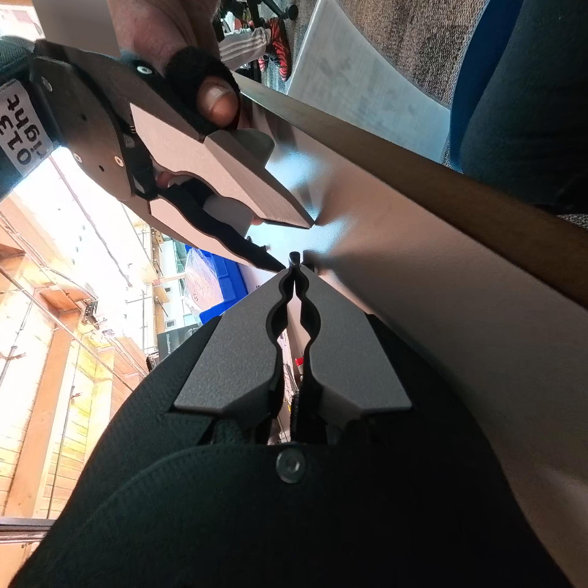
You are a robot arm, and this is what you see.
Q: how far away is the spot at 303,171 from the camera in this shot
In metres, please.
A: Looks like 0.136 metres.
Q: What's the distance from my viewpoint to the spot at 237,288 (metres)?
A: It's 0.512 metres away.
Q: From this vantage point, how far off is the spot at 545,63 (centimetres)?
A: Somewhere near 19.1 centimetres.
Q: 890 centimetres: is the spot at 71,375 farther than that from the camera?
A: No.
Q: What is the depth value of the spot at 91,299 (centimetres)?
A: The depth is 441.1 centimetres.
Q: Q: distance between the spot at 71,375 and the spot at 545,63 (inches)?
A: Roughly 229.3 inches.
